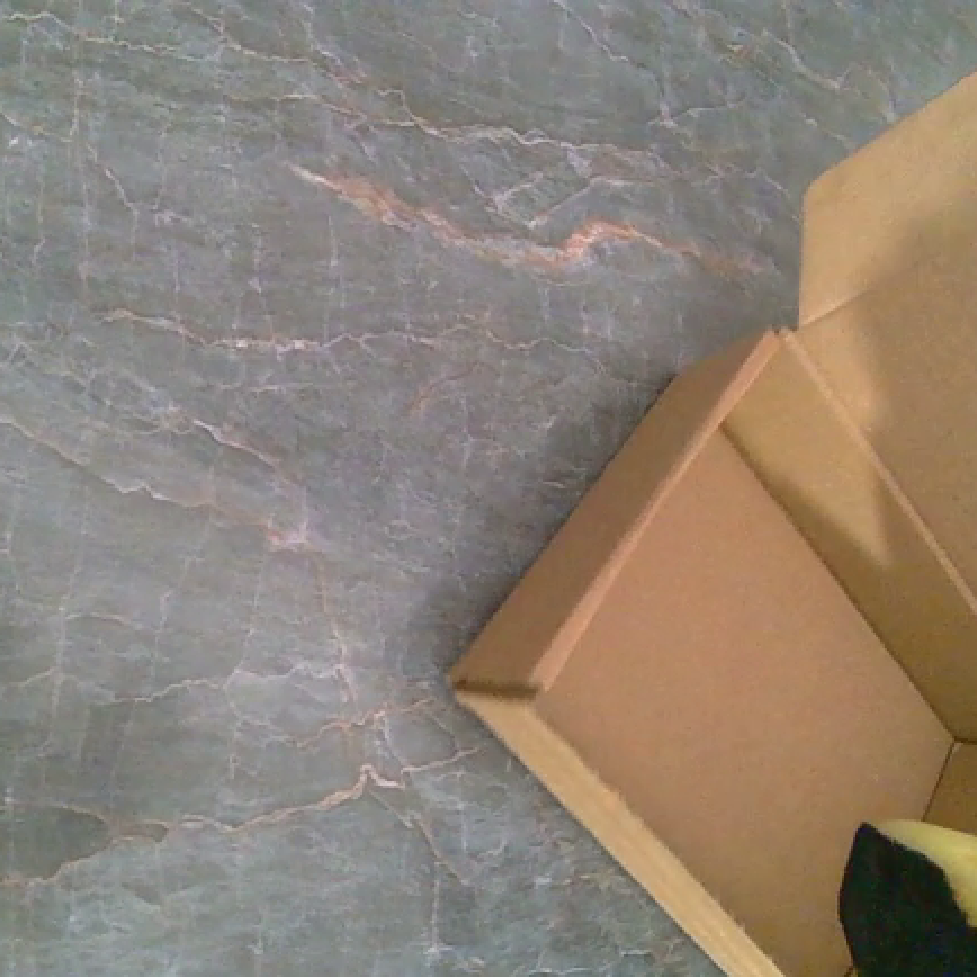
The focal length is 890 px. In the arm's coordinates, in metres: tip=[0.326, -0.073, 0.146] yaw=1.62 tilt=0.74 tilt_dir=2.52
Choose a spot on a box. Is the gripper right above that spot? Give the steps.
Box: at (825, 608)
Where the gripper would land: (131, 743)
Offset right in the picture ≈ 0.239 m
Offset up in the picture ≈ 0.033 m
Picture right, in the arm's axes = (cos(yaw), sin(yaw)) = (cos(1.62), sin(1.62)) = (-0.049, 0.999)
Picture up, in the arm's axes = (-sin(yaw), cos(yaw)) = (-0.999, -0.049)
Move = offset right × picture right + offset up × picture up = 0.239 × (-0.049, 0.999) + 0.033 × (-0.999, -0.049) = (-0.045, 0.237) m
Goal = tip + move = (0.326, -0.073) + (-0.045, 0.237) = (0.281, 0.164) m
Length of the move = √((-0.045)² + 0.237²) = 0.241 m
Lined up (within 0.02 m)? 0.241 ≥ 0.02, so no
